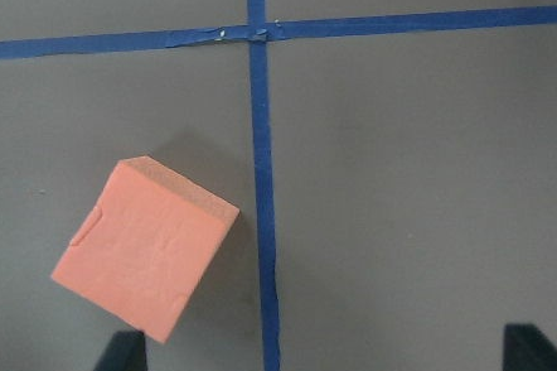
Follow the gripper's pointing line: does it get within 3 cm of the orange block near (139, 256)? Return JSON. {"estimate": false}
